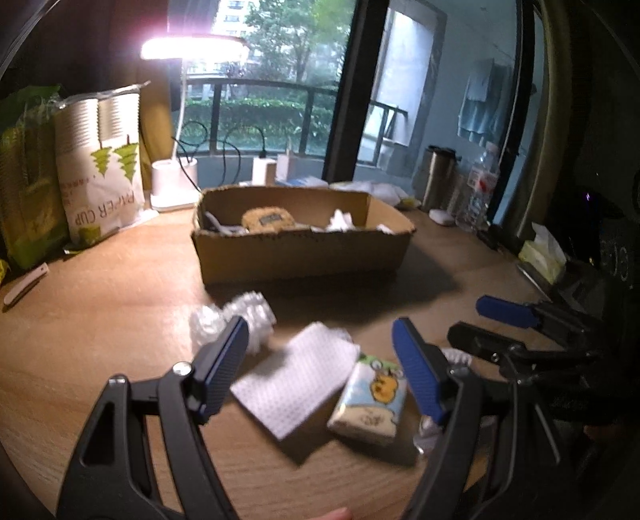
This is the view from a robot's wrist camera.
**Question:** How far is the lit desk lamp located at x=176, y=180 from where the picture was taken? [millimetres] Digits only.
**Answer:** 377

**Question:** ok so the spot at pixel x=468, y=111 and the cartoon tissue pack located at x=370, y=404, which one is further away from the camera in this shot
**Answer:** spot at pixel x=468, y=111

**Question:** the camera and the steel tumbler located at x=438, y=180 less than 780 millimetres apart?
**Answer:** yes

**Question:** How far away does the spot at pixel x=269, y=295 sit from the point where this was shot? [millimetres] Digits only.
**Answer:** 250

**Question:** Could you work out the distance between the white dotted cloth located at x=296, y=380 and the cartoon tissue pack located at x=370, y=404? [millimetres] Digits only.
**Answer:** 56

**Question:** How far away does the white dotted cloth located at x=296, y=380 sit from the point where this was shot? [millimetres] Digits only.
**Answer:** 164

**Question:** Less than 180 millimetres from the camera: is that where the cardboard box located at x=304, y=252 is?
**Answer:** no

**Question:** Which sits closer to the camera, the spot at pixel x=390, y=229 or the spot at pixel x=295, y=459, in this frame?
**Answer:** spot at pixel x=295, y=459

